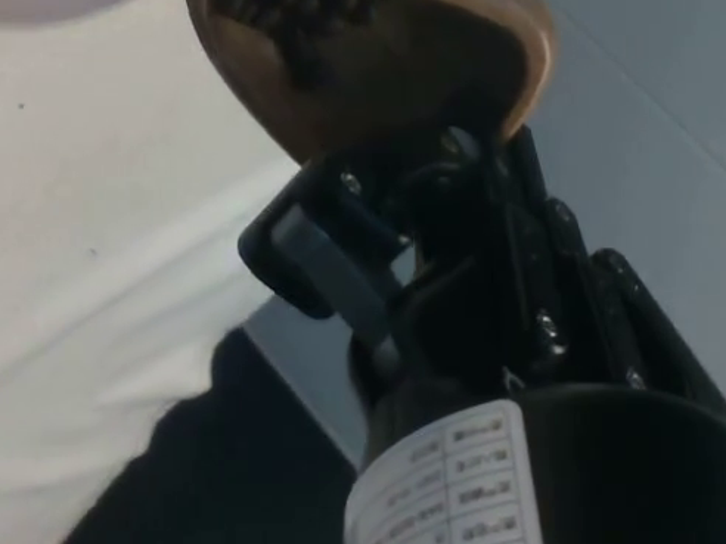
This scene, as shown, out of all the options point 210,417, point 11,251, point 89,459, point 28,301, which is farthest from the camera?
point 210,417

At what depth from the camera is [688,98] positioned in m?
1.17

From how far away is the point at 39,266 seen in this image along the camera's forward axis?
50.3cm

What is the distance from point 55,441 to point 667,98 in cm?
86.6

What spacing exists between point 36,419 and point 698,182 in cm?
88.5

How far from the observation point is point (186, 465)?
1.48 meters

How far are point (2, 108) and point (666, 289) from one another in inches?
41.14

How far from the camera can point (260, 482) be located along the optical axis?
1.51 metres

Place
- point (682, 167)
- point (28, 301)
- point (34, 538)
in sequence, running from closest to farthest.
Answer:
1. point (28, 301)
2. point (34, 538)
3. point (682, 167)

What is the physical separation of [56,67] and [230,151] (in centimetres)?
17.4

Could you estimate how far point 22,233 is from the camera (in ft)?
1.52

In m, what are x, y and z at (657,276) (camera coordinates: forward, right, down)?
(1.249, 0.409, 0.006)

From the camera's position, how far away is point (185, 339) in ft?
2.55

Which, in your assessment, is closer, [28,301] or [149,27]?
[149,27]

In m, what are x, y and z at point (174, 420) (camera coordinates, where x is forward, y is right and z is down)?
(1.497, -0.312, 0.247)

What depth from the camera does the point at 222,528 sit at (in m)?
1.46

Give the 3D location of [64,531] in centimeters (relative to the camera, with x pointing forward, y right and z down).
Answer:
(101.5, -33.4, 29.0)

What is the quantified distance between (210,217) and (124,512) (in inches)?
37.26

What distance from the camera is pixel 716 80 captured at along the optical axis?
1.15 metres

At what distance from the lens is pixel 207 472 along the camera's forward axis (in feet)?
4.88

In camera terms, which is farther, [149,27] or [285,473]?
[285,473]

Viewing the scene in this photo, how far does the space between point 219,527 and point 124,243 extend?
3.318 ft
